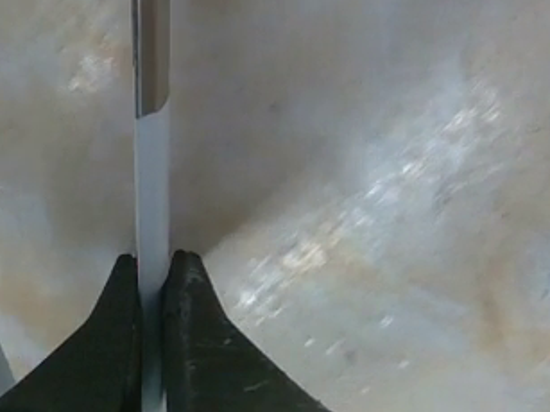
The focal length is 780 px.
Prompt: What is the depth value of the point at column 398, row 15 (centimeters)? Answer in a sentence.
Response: Relative to the camera, the point at column 398, row 15 sits at a depth of 13.0 cm.

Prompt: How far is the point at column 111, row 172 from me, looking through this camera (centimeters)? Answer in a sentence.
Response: Seen from the camera, the point at column 111, row 172 lies at a depth of 14.4 cm.

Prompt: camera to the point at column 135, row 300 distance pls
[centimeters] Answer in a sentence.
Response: The point at column 135, row 300 sits 11.6 cm from the camera.

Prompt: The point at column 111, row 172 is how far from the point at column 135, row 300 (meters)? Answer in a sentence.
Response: The real-world distance between the point at column 135, row 300 and the point at column 111, row 172 is approximately 0.036 m.

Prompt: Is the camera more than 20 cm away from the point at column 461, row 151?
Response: no

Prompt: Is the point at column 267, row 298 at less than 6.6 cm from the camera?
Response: no

